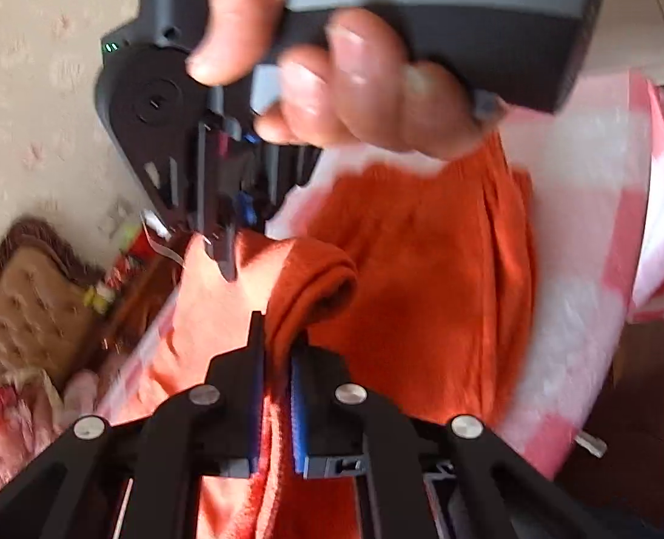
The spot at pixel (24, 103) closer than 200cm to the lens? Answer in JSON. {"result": true}
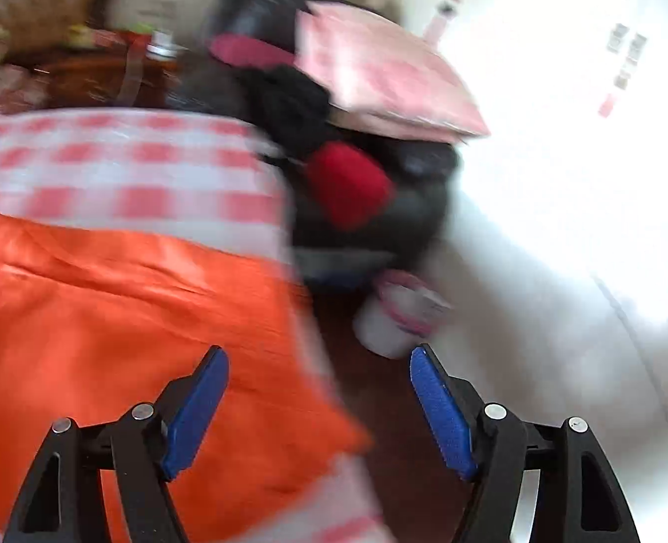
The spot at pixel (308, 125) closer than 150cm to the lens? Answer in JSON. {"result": true}
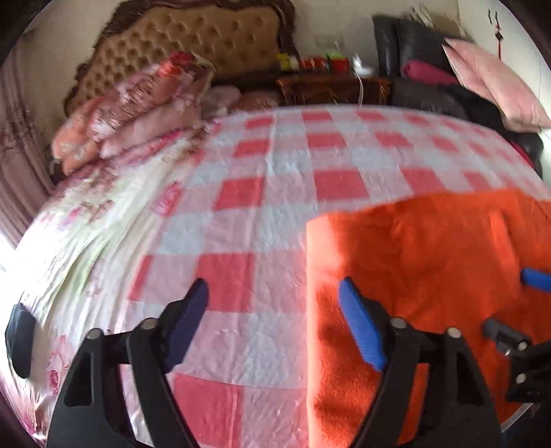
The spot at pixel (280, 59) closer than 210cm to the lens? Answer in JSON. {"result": true}
